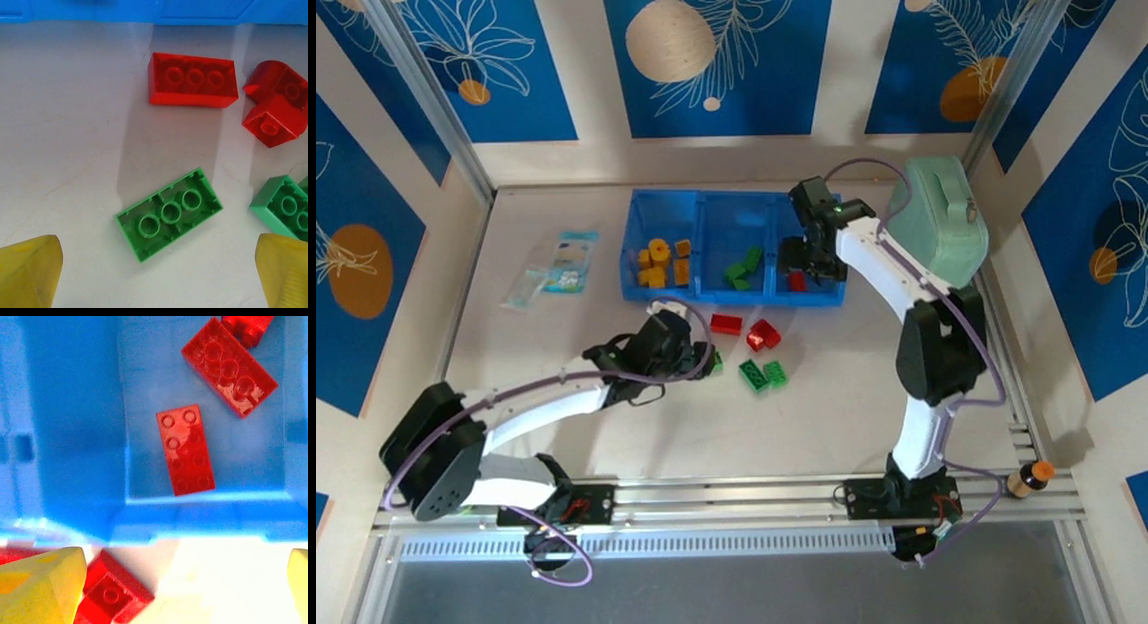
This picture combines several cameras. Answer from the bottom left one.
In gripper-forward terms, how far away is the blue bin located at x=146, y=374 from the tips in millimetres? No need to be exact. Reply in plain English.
Estimated 141 millimetres.
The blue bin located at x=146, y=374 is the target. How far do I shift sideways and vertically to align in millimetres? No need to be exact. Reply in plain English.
Move the gripper 32 millimetres left and 51 millimetres up.
